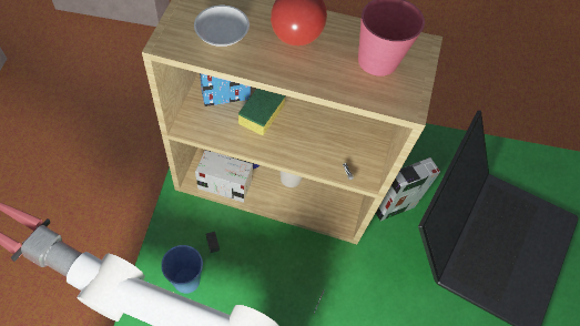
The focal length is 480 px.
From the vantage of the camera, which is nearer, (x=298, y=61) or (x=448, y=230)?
(x=298, y=61)

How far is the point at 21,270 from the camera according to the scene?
5.124 feet

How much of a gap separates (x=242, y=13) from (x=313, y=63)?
13.8cm

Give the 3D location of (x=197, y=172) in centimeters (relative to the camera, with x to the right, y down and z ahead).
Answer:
(-20.0, 2.0, 103.1)

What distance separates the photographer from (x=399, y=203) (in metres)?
1.06

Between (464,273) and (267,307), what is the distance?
42.4 cm

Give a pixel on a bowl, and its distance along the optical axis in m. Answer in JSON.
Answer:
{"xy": [221, 26], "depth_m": 0.774}

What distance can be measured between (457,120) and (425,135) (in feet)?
2.97

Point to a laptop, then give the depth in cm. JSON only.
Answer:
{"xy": [495, 238], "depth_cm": 110.1}

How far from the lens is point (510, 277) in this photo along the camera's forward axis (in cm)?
105.5

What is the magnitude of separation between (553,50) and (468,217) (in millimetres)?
1564

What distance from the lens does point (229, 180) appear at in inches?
40.46

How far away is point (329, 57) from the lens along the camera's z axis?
76.3 cm

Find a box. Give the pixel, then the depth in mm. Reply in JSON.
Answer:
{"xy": [407, 189], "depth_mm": 1003}

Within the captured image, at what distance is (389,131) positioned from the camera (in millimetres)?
965

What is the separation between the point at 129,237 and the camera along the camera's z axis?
166.5cm

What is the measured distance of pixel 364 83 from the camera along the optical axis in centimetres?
74.0

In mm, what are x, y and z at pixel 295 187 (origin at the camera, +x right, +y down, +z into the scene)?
(12, 59, 1121)
